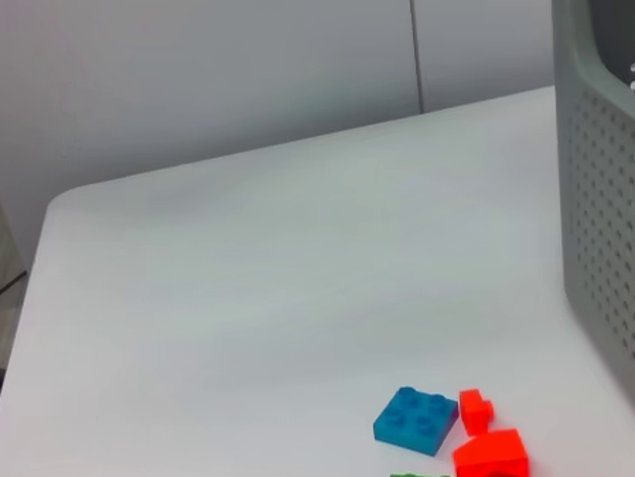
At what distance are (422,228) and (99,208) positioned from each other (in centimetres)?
27.6

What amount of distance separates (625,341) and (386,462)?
4.90 inches

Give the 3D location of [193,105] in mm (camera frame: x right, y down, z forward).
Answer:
(-111, -119, 763)

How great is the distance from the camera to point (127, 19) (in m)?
0.723

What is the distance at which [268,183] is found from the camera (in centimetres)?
69.0

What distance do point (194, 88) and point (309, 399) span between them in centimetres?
38.9

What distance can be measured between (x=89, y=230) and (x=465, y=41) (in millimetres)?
367

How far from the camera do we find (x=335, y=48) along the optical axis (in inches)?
29.70

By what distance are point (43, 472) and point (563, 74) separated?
0.323 metres

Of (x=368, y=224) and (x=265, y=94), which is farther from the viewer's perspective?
(x=265, y=94)

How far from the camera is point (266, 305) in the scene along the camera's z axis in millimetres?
538

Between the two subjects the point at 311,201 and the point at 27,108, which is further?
the point at 27,108

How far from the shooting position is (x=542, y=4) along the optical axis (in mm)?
763

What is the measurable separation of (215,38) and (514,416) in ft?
1.480

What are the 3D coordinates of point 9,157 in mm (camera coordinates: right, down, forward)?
(-274, -72, 765)

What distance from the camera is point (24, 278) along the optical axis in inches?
79.31

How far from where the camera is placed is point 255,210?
0.654 meters

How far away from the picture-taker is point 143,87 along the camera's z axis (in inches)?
29.57

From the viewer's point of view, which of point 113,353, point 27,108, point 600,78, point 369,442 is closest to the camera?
point 600,78

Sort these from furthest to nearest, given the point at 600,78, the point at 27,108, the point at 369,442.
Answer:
the point at 27,108
the point at 369,442
the point at 600,78

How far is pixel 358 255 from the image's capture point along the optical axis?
0.571 m

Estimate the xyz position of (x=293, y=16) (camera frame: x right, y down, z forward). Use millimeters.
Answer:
(-21, -191, 738)

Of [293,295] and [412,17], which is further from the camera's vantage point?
[412,17]
